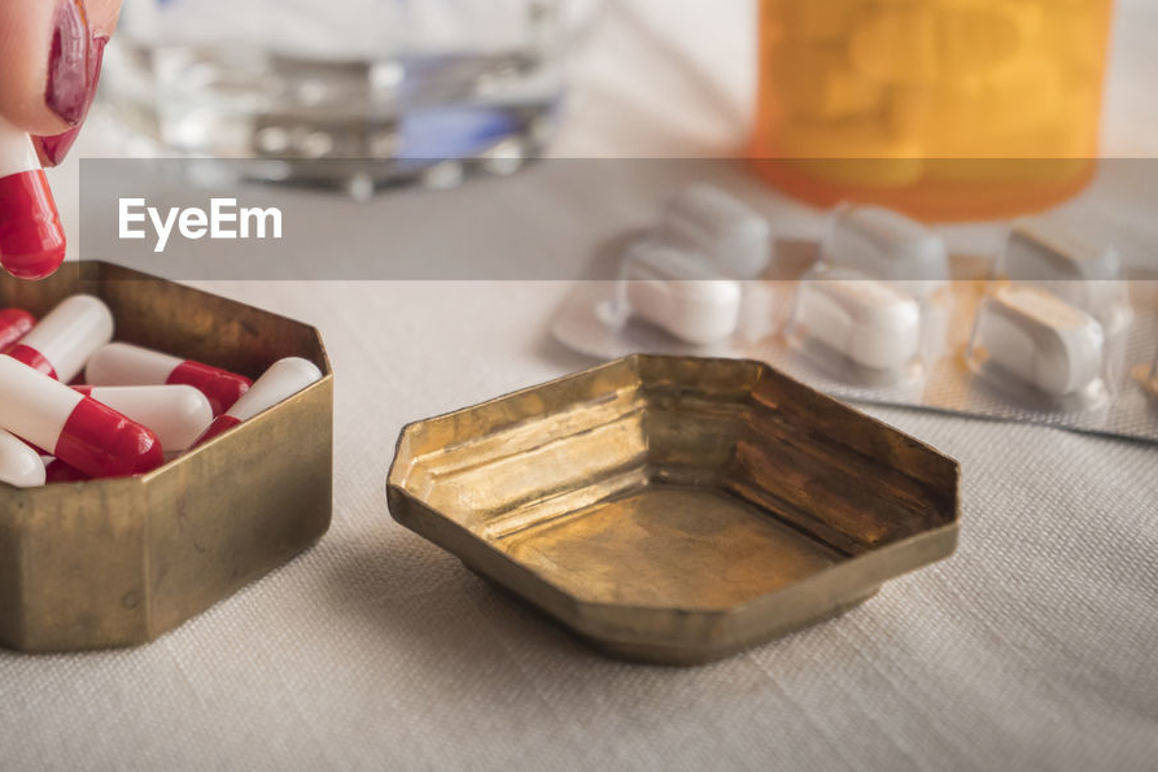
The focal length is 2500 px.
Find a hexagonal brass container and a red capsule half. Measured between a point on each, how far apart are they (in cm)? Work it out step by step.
Hexagonal brass container: at (676, 500), depth ≈ 22.2 cm
Red capsule half: at (25, 223), depth ≈ 21.2 cm
Gap across the image ≈ 6.2 cm
Depth gap = 22.2 - 21.2 = 1.0 cm
Distance = √(gap across the image² + depth gap²) = √(6.2² + 1.0²) = 6.3 cm
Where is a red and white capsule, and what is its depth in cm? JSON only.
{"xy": [8, 184], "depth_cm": 21.1}
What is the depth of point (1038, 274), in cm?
25.5
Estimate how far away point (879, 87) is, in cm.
27.6
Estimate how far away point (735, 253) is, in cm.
26.4
